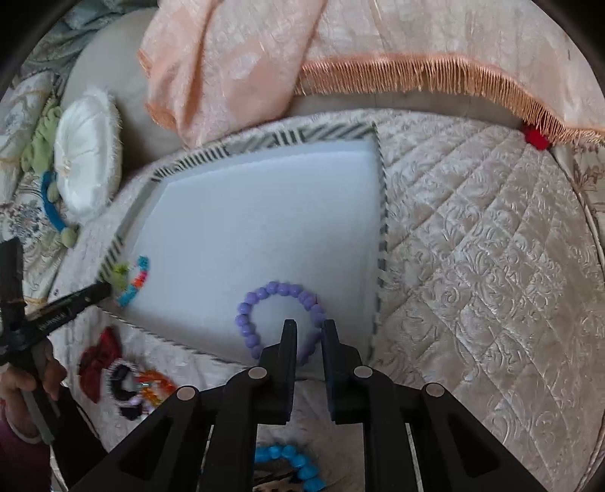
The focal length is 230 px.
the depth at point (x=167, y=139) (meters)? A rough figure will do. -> Around 0.43 meters.
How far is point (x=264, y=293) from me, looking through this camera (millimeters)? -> Around 173 millimeters.
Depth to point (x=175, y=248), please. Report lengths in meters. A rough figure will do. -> Around 0.24 meters.
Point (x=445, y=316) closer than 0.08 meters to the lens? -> No.
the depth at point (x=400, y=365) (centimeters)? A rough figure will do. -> Around 13 centimeters.
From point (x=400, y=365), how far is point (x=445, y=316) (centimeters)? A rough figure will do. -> Around 5 centimeters.
